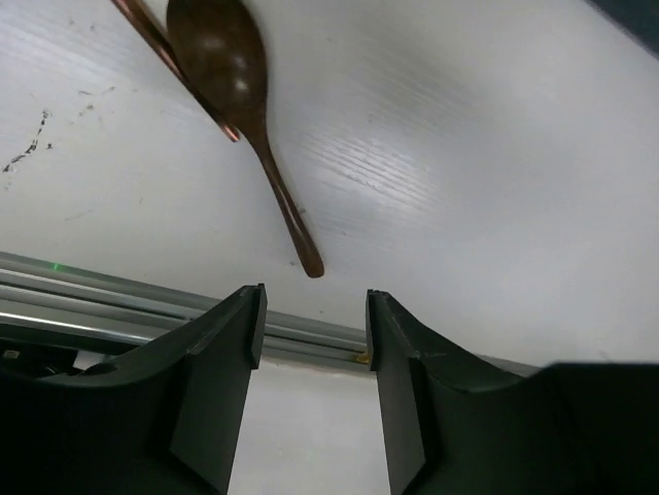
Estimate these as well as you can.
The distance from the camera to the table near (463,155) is 21 centimeters.
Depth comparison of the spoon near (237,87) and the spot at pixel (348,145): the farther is the spot at pixel (348,145).
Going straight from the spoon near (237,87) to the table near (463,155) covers 12 centimeters.
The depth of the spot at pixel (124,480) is 6 centimeters.
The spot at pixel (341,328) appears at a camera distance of 29 centimeters.
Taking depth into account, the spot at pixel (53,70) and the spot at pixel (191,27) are 6 centimeters apart.
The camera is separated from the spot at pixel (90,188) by 19 centimeters.
